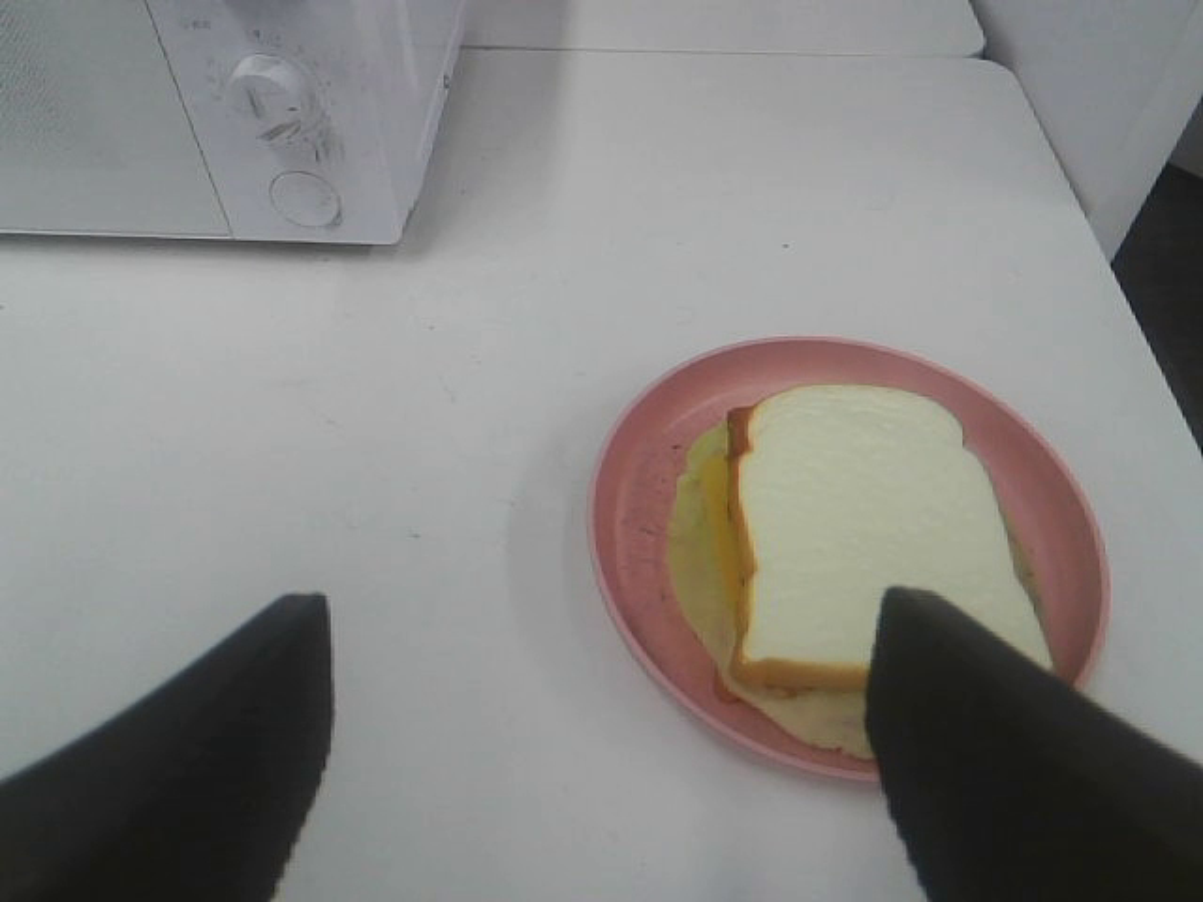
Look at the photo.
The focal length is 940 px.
What's the distance between the pink plate at [641, 465] and the microwave at [245, 121]? Answer: Around 24.6 cm.
How wide is the round button at [307, 198], for grasping purposes? Answer: My estimate is 3.6 cm.
Which is farther away in this picture, the pink plate at [641, 465] or the round button at [307, 198]? Answer: The round button is farther.
